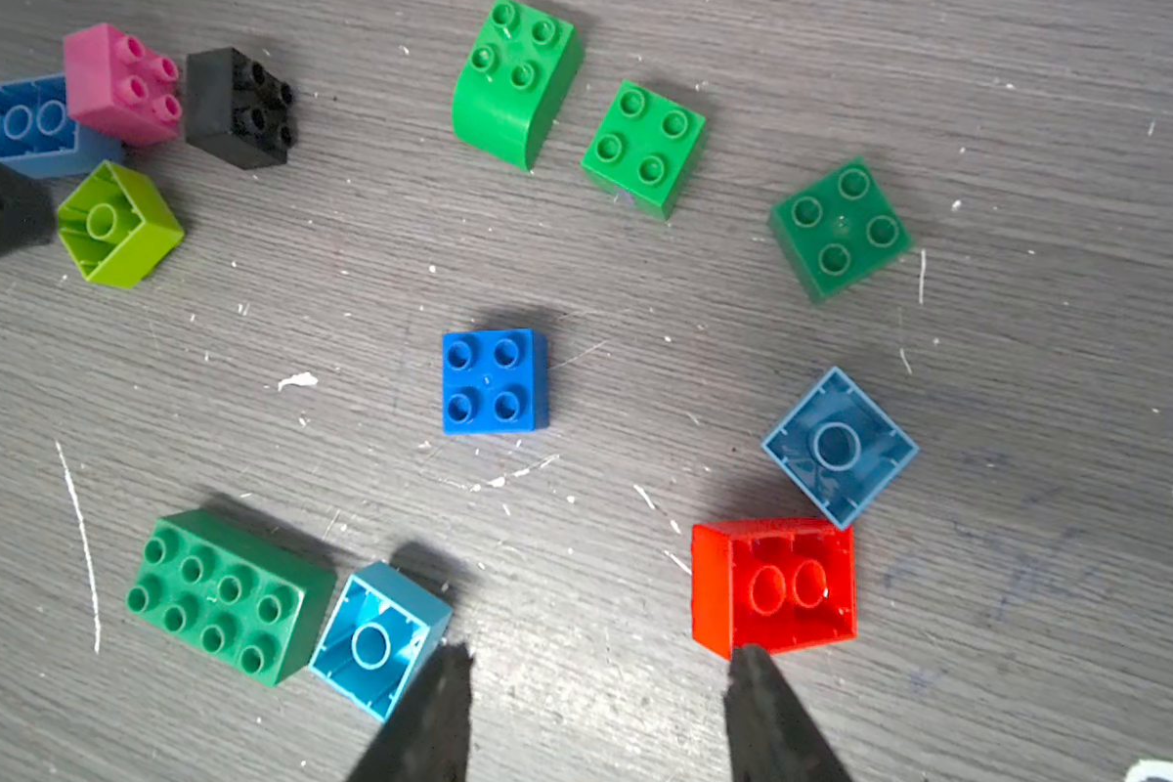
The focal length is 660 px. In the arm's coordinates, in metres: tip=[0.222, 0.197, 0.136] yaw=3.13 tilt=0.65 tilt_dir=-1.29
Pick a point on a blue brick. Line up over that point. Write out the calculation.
Blue brick: at (837, 446)
Going straight down, the gripper lands at: (690, 542)
Error right in the picture: about 0.044 m
Error up in the picture: about 0.027 m
Picture right, in the arm's axes = (cos(yaw), sin(yaw)) = (cos(3.13), sin(3.13)) = (-1.000, 0.012)
Picture up, in the arm's axes = (-sin(yaw), cos(yaw)) = (-0.012, -1.000)
Move = error right * picture right + error up * picture up = 0.044 * (-1.000, 0.012) + 0.027 * (-0.012, -1.000) = (-0.044, -0.026) m
Goal = tip + move = (0.222, 0.197) + (-0.044, -0.026) = (0.178, 0.171) m
Length of the move = sqrt((-0.044)^2 + (-0.026)^2) = 0.051 m
Lined up before moving (within 0.02 m)? 0.051 >= 0.02, so no
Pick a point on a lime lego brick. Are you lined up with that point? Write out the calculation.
Lime lego brick: at (524, 59)
Going straight down, the gripper lands at: (690, 542)
Error right in the picture: about -0.055 m
Error up in the picture: about 0.147 m
Picture right, in the arm's axes = (cos(yaw), sin(yaw)) = (cos(3.13), sin(3.13)) = (-1.000, 0.012)
Picture up, in the arm's axes = (-sin(yaw), cos(yaw)) = (-0.012, -1.000)
Move = error right * picture right + error up * picture up = -0.055 * (-1.000, 0.012) + 0.147 * (-0.012, -1.000) = (0.053, -0.148) m
Goal = tip + move = (0.222, 0.197) + (0.053, -0.148) = (0.275, 0.049) m
Length of the move = sqrt(0.053^2 + (-0.148)^2) = 0.157 m
Lined up (within 0.02 m)? 0.157 >= 0.02, so no
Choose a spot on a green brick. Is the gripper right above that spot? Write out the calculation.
Green brick: at (225, 587)
Going straight down, the gripper lands at: (690, 542)
Error right in the picture: about -0.159 m
Error up in the picture: about -0.021 m
Picture right, in the arm's axes = (cos(yaw), sin(yaw)) = (cos(3.13), sin(3.13)) = (-1.000, 0.012)
Picture up, in the arm's axes = (-sin(yaw), cos(yaw)) = (-0.012, -1.000)
Move = error right * picture right + error up * picture up = -0.159 * (-1.000, 0.012) + (-0.021) * (-0.012, -1.000) = (0.159, 0.019) m
Goal = tip + move = (0.222, 0.197) + (0.159, 0.019) = (0.381, 0.216) m
Length of the move = sqrt(0.159^2 + 0.019^2) = 0.160 m
Lined up (within 0.02 m)? 0.160 >= 0.02, so no
